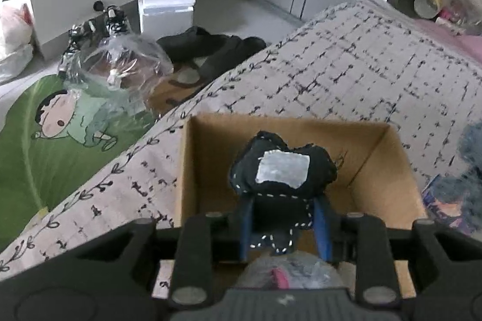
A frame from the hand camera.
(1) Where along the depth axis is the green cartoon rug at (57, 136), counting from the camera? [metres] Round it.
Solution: 0.77
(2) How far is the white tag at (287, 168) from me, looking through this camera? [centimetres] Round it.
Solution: 15
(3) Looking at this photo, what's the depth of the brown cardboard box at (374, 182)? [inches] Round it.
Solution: 10
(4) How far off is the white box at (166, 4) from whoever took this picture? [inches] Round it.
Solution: 41
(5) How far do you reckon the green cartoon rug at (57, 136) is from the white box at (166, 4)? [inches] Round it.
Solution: 23
